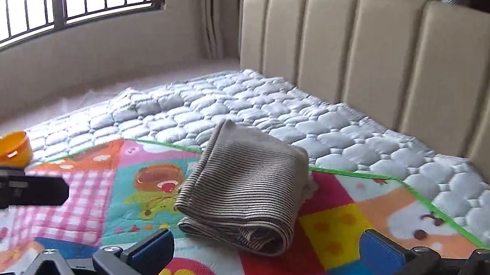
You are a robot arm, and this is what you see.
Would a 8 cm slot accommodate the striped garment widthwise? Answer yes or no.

No

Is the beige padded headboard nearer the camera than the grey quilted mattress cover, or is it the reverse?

The beige padded headboard

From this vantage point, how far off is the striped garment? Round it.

35 cm

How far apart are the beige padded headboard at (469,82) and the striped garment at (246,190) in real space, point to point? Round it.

49 cm

